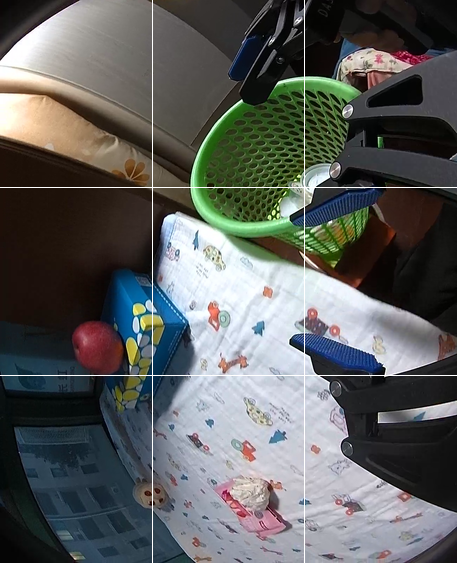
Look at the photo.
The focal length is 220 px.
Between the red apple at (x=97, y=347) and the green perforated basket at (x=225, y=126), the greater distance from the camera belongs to the green perforated basket.
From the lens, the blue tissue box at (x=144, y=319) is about 266 mm away.
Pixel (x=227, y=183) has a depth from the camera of 332 mm.
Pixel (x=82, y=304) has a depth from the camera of 336 mm.
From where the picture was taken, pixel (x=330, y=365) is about 81 mm away.
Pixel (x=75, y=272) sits 303 mm from the camera.
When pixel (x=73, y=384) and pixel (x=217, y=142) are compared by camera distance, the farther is pixel (x=73, y=384).
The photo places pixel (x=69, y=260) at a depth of 287 mm.
